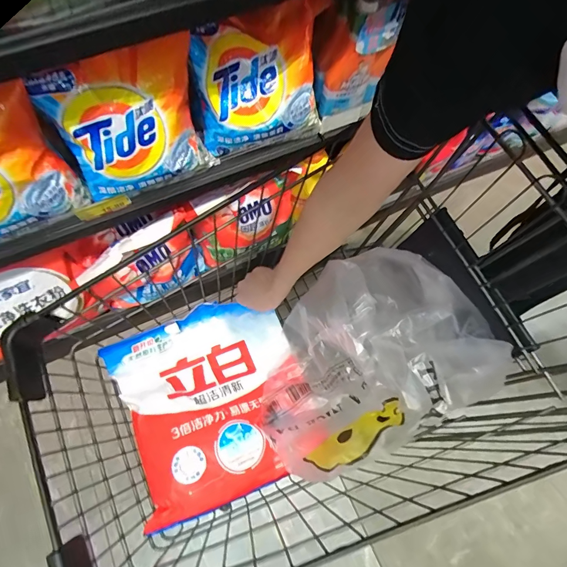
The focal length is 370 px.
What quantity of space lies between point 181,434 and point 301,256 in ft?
1.05

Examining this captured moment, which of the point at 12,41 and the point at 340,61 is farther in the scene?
the point at 340,61

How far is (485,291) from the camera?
48.7 cm

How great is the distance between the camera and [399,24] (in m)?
0.62

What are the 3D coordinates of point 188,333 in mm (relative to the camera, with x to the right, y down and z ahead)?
(-168, 88, 651)

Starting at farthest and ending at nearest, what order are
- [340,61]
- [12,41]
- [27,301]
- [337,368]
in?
[27,301], [340,61], [337,368], [12,41]

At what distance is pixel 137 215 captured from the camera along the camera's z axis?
724mm

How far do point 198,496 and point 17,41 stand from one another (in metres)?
0.60

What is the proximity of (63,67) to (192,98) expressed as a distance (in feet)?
0.77

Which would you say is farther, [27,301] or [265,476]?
[27,301]

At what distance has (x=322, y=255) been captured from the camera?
47.7cm

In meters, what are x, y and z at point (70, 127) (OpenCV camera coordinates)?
(-0.311, -0.228, 0.536)

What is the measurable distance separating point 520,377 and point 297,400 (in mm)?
313

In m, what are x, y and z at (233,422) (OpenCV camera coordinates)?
(-0.078, 0.216, 0.571)

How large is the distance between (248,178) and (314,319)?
14.64 inches

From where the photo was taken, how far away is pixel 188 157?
2.148 ft

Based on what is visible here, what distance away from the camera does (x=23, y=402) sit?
37.9 centimetres

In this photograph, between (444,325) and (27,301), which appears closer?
(444,325)

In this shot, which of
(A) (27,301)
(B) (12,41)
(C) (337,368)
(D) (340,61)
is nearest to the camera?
(B) (12,41)

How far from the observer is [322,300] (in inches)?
21.90

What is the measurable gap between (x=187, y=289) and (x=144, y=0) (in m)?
0.74

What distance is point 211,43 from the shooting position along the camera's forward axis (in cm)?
57.7

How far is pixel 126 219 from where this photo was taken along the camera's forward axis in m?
0.73
